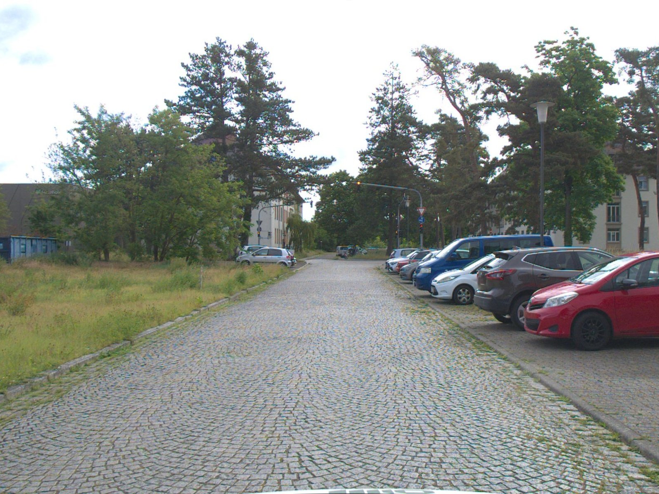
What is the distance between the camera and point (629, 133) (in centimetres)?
7620

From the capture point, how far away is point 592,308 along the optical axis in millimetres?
10531

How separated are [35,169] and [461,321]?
3500 centimetres

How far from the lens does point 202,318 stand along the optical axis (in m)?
15.9

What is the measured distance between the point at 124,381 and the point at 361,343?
4.03m

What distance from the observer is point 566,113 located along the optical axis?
53026 millimetres

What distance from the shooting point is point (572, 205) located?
5482 centimetres

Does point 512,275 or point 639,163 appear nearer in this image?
point 512,275

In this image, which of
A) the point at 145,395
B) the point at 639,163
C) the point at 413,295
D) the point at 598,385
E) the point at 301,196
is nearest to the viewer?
the point at 145,395

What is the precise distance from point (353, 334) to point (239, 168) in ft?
169

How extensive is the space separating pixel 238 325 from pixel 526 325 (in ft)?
19.1

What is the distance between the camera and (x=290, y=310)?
16.9 meters

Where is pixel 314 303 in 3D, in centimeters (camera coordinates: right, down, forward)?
(-41, 153, 1887)

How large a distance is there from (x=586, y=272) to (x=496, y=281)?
2.04 meters

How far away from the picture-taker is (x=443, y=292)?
769 inches

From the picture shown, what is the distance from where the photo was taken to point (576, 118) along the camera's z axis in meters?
54.0

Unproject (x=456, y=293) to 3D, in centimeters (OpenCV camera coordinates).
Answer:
(373, 129, 1936)

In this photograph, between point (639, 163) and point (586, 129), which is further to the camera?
point (639, 163)

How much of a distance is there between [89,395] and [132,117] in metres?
38.2

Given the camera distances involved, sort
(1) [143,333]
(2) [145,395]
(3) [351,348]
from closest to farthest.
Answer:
1. (2) [145,395]
2. (3) [351,348]
3. (1) [143,333]

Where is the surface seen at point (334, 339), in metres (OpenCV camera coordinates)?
(0.08, 1.50, 11.43)

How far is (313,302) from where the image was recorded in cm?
1926

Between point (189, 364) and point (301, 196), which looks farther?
point (301, 196)
